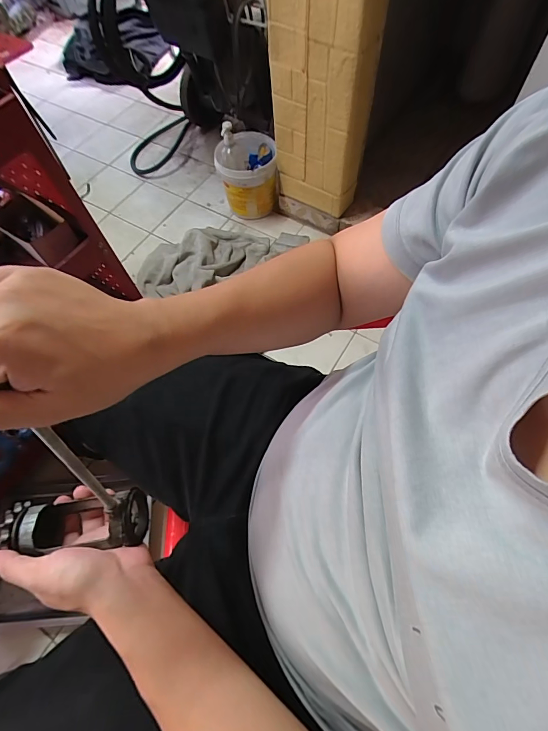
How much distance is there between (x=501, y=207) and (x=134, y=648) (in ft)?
1.194

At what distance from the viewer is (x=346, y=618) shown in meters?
0.245

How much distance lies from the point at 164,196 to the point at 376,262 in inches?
46.42

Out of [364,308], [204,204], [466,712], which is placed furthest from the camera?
[204,204]

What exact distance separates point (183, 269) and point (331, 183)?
0.492 meters

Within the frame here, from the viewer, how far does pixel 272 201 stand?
1249mm

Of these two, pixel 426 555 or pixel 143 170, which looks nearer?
pixel 426 555

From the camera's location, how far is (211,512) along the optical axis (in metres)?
0.390

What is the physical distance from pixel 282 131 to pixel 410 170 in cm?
78.0

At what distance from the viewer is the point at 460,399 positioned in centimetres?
18.9

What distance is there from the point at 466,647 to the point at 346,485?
4.85 inches

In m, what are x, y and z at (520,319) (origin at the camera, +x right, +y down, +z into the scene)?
(0.115, -0.021, 0.173)

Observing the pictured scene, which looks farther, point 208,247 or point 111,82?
point 111,82

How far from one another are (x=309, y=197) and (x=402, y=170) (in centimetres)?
61.6

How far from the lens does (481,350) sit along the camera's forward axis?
0.183m

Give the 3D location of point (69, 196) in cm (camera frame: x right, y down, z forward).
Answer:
(-34.6, -28.7, 63.5)

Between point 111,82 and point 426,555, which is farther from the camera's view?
point 111,82

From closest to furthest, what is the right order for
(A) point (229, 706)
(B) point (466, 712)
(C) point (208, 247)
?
(B) point (466, 712) < (A) point (229, 706) < (C) point (208, 247)

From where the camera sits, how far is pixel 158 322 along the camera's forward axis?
23.5 centimetres

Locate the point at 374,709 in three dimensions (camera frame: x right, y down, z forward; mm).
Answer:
(64, 220, 241)

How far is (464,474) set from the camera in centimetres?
18.1

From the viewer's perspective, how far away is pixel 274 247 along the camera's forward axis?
1.186m

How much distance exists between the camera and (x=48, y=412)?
0.193 metres
